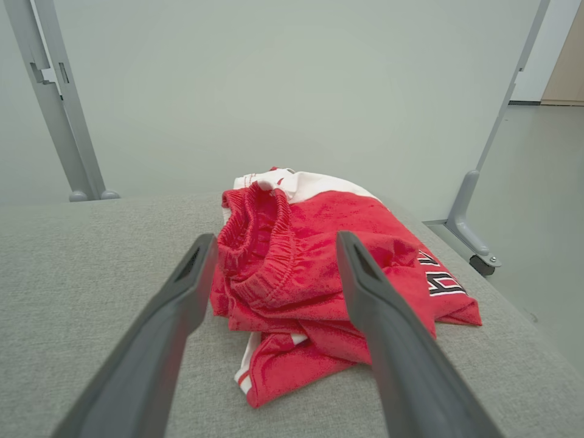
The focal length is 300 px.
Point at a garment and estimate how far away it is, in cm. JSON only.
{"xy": [277, 294], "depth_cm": 16.8}
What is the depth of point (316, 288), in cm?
17.2
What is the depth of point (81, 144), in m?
0.611
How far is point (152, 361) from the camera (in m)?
0.063
